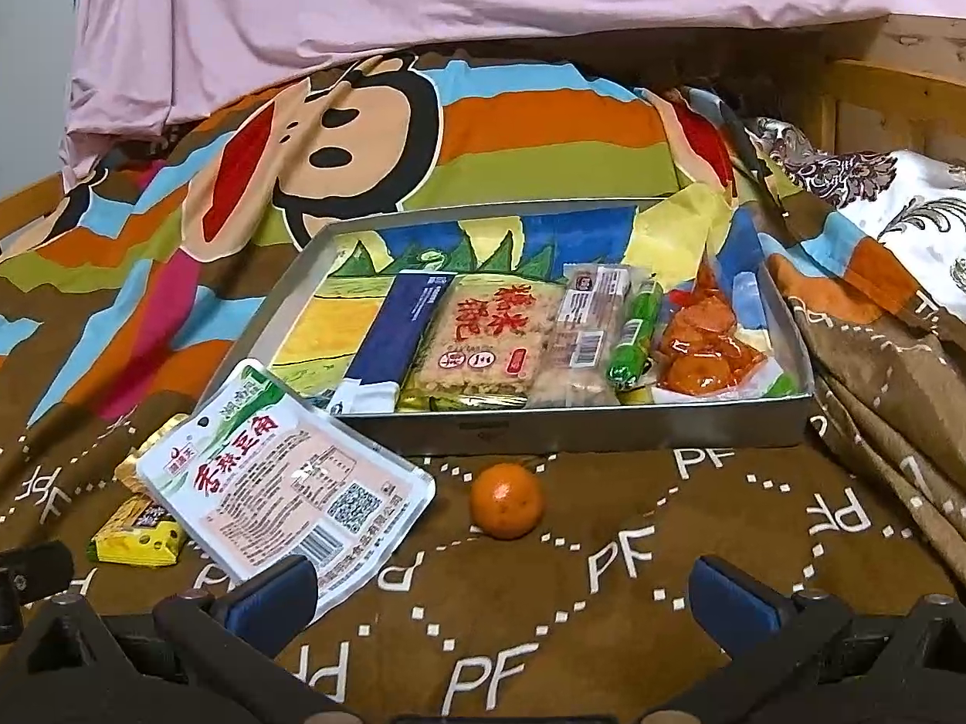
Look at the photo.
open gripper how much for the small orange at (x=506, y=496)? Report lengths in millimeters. Approx. 33 millimeters
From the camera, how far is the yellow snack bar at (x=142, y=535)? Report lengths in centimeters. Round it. Approx. 25 centimeters
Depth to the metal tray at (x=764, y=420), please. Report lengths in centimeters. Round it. Approx. 26 centimeters
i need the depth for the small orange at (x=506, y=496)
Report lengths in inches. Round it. Approx. 10 inches
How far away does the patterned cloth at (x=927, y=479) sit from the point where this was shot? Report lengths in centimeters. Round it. Approx. 20 centimeters
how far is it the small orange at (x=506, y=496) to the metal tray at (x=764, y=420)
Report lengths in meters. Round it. Approx. 0.13 meters
